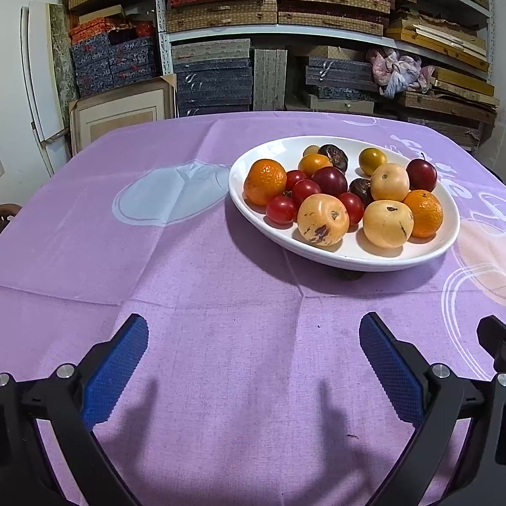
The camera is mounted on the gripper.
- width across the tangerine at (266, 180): 37 millimeters
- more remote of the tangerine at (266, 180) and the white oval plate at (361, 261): The tangerine
